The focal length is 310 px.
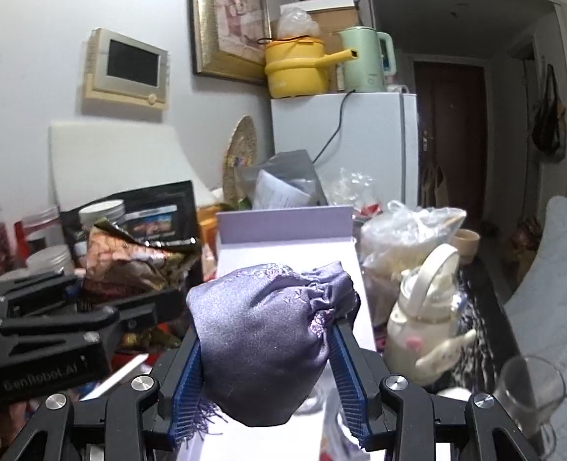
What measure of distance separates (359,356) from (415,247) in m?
0.382

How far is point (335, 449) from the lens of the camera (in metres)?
0.251

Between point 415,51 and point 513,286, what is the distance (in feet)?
9.133

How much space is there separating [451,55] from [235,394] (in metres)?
4.046

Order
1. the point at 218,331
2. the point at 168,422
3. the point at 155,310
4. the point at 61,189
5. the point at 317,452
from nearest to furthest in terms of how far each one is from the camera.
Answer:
the point at 168,422, the point at 218,331, the point at 155,310, the point at 317,452, the point at 61,189

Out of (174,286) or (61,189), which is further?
(61,189)

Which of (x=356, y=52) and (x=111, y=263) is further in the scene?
(x=356, y=52)

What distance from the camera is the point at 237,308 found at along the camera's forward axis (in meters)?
0.111

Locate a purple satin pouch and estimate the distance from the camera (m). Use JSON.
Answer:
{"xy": [265, 340], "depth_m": 0.107}

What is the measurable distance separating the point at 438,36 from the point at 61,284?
332.2cm

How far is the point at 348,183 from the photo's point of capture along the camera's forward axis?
745 mm

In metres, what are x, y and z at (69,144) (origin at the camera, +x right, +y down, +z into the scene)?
(-0.379, -0.160, 0.432)

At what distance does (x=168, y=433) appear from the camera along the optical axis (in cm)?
6.0

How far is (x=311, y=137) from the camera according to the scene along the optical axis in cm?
101.2

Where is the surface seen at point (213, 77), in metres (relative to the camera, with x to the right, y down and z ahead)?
(-0.206, -0.465, 0.824)

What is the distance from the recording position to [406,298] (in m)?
0.337

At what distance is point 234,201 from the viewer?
716mm

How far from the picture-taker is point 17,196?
0.350 meters
